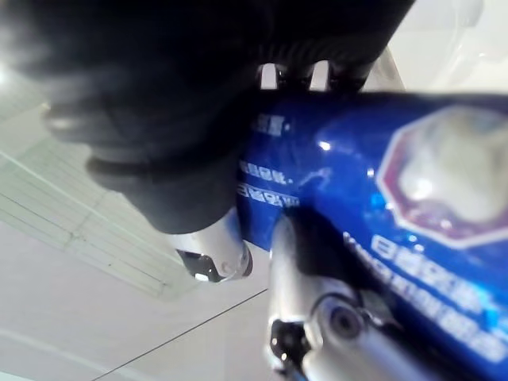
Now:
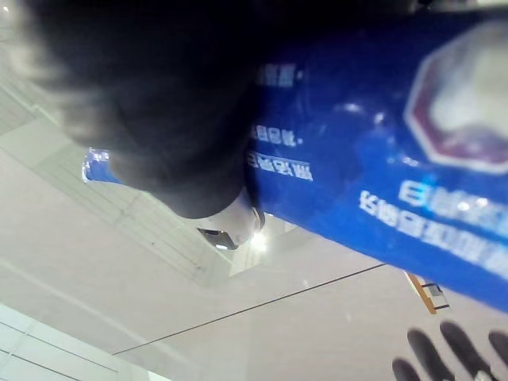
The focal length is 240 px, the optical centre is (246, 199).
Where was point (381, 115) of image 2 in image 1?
moved
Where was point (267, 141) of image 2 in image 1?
moved
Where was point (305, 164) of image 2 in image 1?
moved
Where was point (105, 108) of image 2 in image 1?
moved
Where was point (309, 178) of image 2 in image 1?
moved
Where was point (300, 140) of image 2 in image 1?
moved
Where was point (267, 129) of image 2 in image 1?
moved
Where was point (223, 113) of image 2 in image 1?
on the gripper
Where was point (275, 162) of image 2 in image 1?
moved
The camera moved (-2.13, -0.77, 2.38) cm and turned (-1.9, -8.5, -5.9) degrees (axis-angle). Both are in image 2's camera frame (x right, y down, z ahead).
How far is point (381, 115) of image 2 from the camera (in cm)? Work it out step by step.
In image 1: it moved, so can't triangulate
Estimated depth ≈ 5.6 cm
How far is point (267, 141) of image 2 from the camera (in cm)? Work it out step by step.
In image 1: it moved, so can't triangulate
Estimated depth ≈ 7.5 cm
